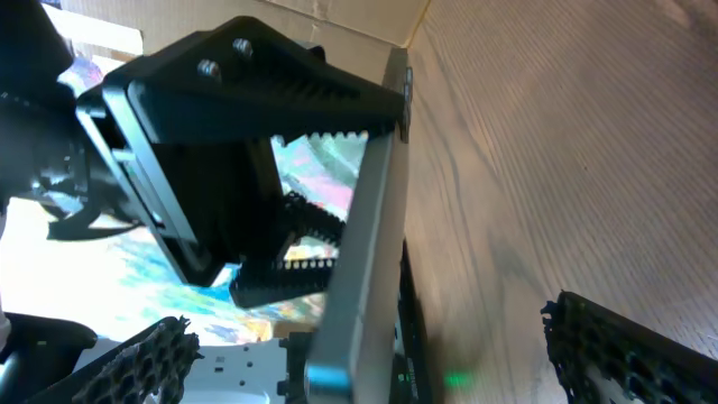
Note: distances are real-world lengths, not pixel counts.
The point at x=429, y=190 and the point at x=214, y=201 sit about 16 in from each other.
A straight line from the point at x=213, y=318 to the point at x=519, y=69 would be 59 in long.
The direct distance between the point at x=329, y=222 and the point at x=482, y=327 works out to 9 in.
The distance from the camera to the point at x=482, y=327 is 14 in.
